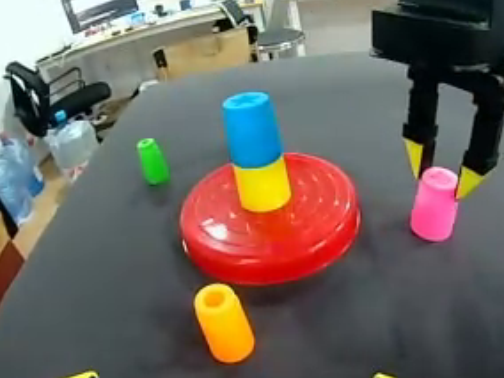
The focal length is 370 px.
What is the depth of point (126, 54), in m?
2.65
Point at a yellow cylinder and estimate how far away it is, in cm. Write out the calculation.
Pixel: (263, 189)
Edges: (239, 191), (288, 182)
Size in the image = sqrt((288 - 239)^2 + (191 - 182)^2) = 50 px
Real size: about 4.4 cm
Distance from the camera = focal length * real size / size in the image = 370 * 4.4 / 50 = 32.6 cm
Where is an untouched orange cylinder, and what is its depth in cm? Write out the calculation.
Pixel: (219, 313)
Edges: (202, 332), (245, 314)
Size in the image = sqrt((245 - 202)^2 + (332 - 314)^2) = 47 px
Real size: about 3.0 cm
Distance from the camera = focal length * real size / size in the image = 370 * 3.0 / 47 = 23.6 cm
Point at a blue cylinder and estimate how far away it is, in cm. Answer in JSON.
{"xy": [247, 112], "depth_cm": 28.2}
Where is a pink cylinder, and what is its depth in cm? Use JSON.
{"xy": [437, 206], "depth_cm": 28.8}
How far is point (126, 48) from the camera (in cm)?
261.8
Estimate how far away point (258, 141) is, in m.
0.30
